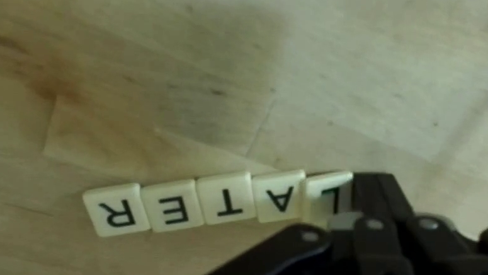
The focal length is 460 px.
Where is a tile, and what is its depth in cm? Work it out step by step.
Pixel: (278, 188)
Edges: (254, 200), (303, 193)
Apparent size = √((303 − 254)² + (200 − 193)²) = 49 px
Real size ≈ 1.8 cm
Depth = focal length × real size / apparent size = 460 × 1.8 / 49 = 16.9 cm
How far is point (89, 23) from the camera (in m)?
0.129
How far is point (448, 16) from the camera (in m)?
0.141
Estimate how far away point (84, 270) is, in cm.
17.6
